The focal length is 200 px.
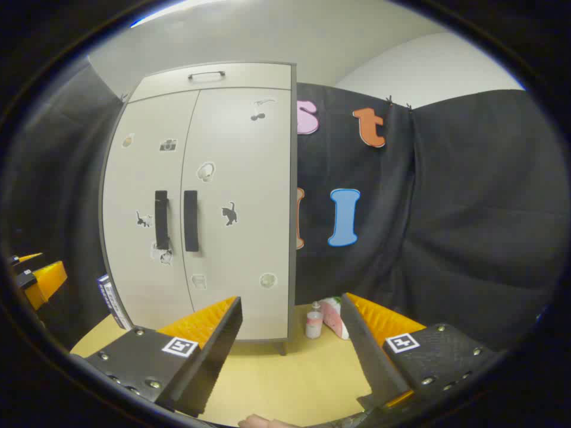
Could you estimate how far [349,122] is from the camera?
0.930 m

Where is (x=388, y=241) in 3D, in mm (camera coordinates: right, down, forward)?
(624, 183, 1020)

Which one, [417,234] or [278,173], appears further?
[417,234]

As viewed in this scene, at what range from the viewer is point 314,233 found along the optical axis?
95.0 cm

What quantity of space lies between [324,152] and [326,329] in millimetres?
979

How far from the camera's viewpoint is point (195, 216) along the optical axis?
1.255 ft

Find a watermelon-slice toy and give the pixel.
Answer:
(336, 318)

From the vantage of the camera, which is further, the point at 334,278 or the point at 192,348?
the point at 334,278

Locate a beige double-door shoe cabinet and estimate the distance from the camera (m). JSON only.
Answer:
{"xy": [231, 178], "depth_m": 0.420}

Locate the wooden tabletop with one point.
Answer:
(288, 368)

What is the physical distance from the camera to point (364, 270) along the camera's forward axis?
1.037 metres

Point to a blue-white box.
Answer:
(109,298)

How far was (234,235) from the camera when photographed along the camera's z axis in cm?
43.0

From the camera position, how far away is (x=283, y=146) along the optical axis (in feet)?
1.427

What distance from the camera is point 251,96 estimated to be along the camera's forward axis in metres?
0.416

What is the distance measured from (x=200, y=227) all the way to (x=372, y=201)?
0.905 metres

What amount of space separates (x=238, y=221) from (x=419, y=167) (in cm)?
102.1

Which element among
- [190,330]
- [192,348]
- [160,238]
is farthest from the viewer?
[160,238]

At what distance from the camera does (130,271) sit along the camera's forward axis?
402mm

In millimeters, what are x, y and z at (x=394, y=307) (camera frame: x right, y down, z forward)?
(703, 686, 947)

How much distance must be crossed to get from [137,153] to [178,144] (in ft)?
0.438
